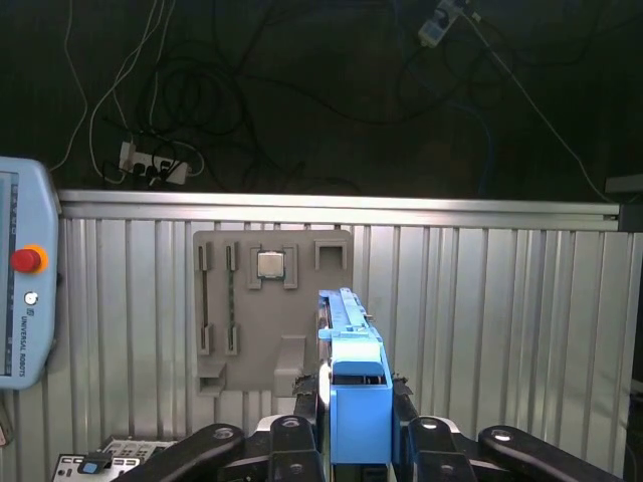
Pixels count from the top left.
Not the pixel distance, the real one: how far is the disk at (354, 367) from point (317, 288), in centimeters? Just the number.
39.1
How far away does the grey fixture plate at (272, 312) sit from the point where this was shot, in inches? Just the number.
20.8
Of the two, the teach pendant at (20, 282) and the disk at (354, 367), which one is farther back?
teach pendant
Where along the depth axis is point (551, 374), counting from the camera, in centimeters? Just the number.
54.7
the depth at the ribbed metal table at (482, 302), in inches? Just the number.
21.2
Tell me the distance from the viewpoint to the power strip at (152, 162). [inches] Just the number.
51.7
